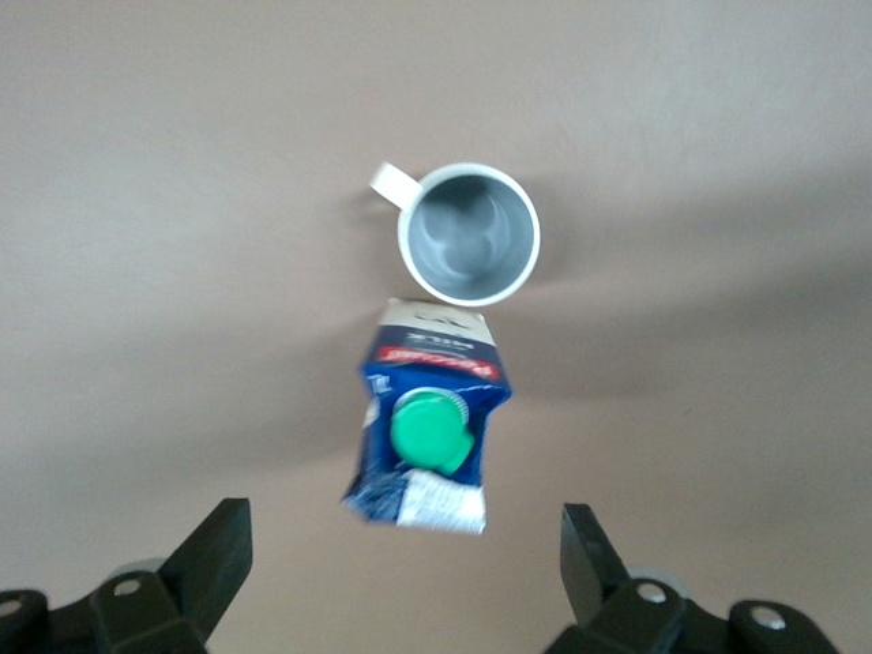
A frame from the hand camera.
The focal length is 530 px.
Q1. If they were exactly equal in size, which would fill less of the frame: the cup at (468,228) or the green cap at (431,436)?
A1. The cup.

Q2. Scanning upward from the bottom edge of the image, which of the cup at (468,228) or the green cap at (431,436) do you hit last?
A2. The cup.

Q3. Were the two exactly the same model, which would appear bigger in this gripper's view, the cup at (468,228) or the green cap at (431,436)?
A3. The green cap.

